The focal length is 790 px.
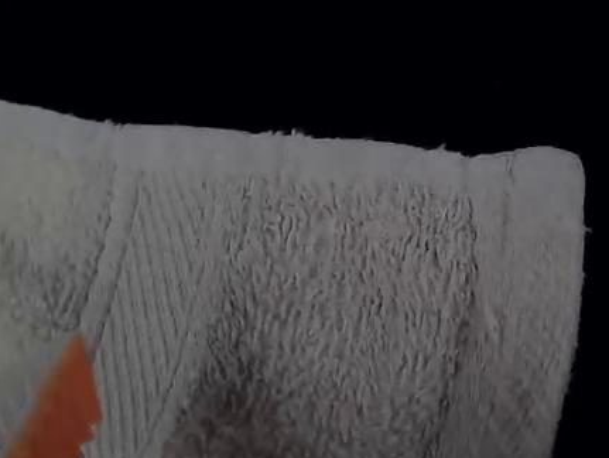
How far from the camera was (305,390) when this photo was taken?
0.128m

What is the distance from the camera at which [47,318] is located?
15.1 cm

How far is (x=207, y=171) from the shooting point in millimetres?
149

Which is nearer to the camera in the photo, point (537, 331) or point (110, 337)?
point (537, 331)

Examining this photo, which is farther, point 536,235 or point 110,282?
point 110,282

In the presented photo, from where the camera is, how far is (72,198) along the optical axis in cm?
15.8

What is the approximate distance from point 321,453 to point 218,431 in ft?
0.063

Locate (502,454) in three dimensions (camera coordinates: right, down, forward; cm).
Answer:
(3.0, 3.5, 11.4)

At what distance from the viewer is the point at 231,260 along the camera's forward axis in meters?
0.141

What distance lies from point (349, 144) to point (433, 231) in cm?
2.3

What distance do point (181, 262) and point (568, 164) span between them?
0.235 feet

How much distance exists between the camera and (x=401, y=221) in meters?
0.133

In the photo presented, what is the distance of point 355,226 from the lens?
13.5cm

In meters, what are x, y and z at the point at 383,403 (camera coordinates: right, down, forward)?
(0.012, 0.028, 0.123)

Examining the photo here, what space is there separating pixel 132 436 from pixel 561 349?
0.077 meters

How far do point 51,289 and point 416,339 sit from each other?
0.249 feet

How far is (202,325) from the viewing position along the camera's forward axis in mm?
138

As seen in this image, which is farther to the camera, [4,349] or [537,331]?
[4,349]

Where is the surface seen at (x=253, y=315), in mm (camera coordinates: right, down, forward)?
(-9, 15, 136)

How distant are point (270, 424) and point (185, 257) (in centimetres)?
3.6

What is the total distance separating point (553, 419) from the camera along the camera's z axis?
0.113 meters
